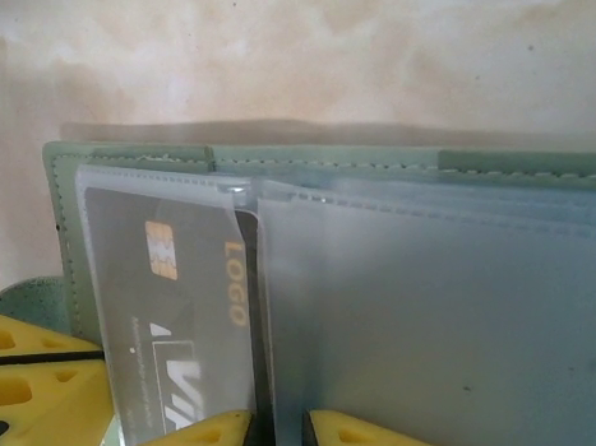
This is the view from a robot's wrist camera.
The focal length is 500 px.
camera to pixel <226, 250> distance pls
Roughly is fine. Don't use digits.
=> ninety millimetres
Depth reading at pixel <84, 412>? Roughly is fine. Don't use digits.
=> one hundred thirteen millimetres
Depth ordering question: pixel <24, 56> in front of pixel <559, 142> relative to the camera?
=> no
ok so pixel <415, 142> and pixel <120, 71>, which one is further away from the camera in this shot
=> pixel <120, 71>
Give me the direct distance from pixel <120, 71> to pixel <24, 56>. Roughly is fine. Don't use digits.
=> forty-two millimetres
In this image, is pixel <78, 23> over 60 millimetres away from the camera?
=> yes
